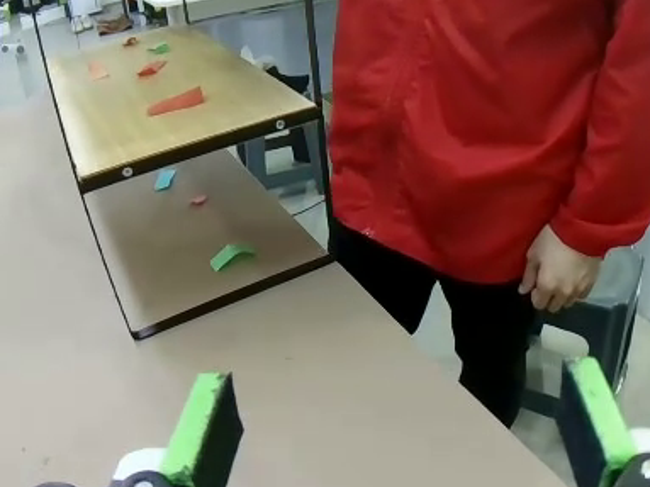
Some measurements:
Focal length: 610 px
which nearer the surface at [362, 457] or the red jacket at [525, 39]	The surface at [362, 457]
camera range to the surface at [207, 41]	69.9 cm
the surface at [560, 199] depth	58.7 cm
more distant: the surface at [627, 333] or the surface at [384, 85]	The surface at [627, 333]
